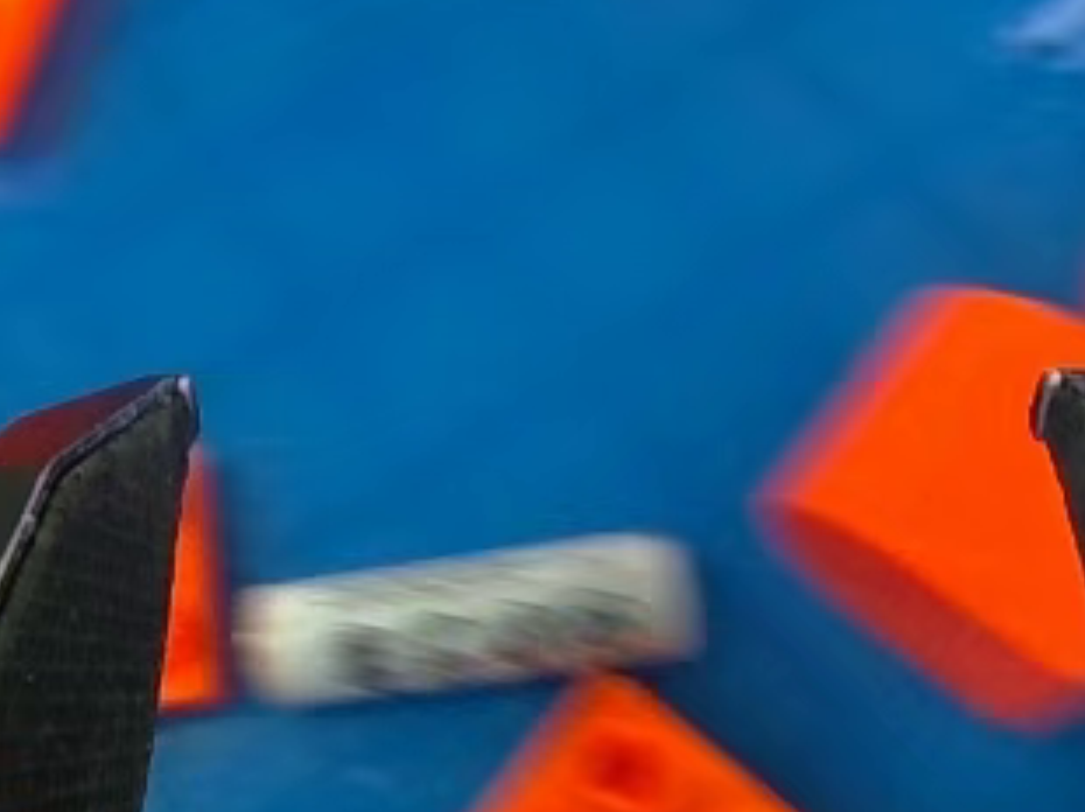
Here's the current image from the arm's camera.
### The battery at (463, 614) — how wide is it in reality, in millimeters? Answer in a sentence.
The battery at (463, 614) measures 14 millimeters across.

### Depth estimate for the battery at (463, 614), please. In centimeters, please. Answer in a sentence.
The depth of the battery at (463, 614) is 14.1 centimeters.

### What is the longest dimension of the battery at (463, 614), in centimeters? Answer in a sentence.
A ruler laid along the battery at (463, 614) would read about 5.0 centimeters.

